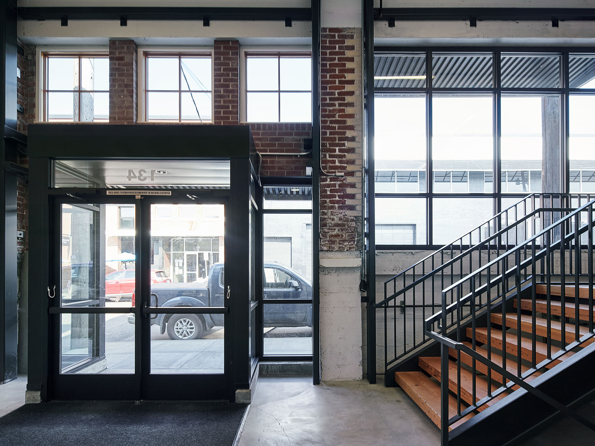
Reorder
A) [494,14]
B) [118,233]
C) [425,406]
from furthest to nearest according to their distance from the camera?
[494,14] > [118,233] > [425,406]

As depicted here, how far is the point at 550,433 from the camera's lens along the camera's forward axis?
3.32 metres

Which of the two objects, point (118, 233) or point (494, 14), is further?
point (494, 14)

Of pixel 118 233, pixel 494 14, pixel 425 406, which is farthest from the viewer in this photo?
pixel 494 14

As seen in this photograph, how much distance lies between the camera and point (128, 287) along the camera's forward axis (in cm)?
411

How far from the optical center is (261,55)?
531cm

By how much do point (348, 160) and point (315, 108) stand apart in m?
0.76

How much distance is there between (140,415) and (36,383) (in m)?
1.21

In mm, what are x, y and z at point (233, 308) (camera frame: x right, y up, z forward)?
(-667, -889, 4007)

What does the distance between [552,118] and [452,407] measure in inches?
171

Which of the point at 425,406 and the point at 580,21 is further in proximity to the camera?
the point at 580,21

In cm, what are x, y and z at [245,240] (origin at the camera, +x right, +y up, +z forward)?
(-54, -18, 397)

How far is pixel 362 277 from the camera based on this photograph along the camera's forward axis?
4.85m

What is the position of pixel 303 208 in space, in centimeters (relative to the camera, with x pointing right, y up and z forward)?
(9, 19, 527)

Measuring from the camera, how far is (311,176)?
495 centimetres

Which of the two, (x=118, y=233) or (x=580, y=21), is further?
(x=580, y=21)

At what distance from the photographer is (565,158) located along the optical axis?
518 cm

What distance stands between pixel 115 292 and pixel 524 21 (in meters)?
6.11

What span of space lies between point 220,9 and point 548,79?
4.69 m

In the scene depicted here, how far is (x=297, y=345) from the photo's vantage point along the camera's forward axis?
521cm

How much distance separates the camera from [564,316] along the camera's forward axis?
276 cm

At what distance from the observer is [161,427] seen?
342 centimetres

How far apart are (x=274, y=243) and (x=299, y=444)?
8.60 feet
